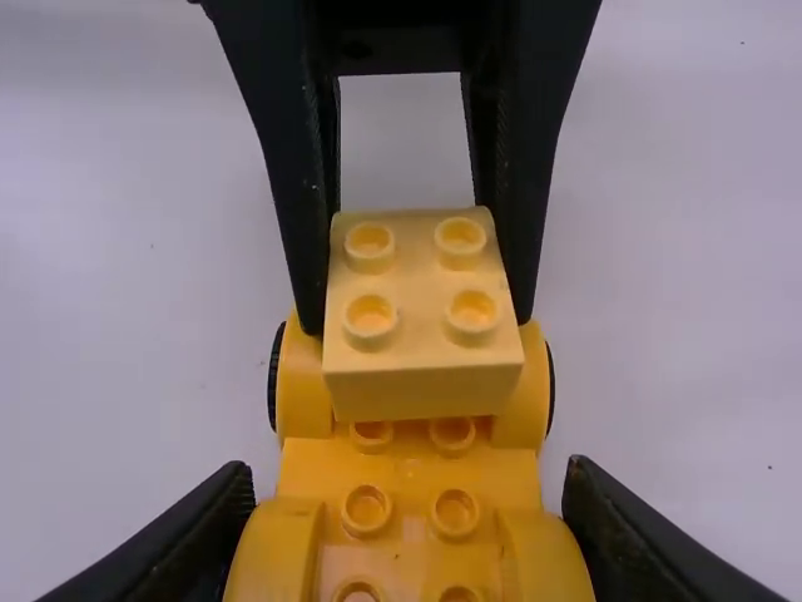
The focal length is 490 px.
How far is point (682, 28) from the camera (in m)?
0.316
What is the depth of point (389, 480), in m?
0.097
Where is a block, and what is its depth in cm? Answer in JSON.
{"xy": [422, 314], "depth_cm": 8.7}
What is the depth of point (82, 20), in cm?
28.3
